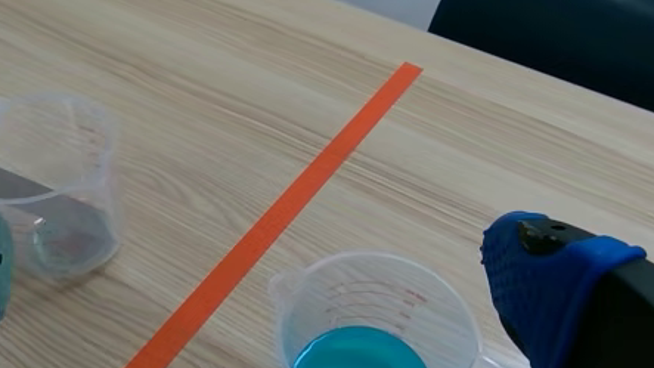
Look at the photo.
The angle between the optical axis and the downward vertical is 44°.
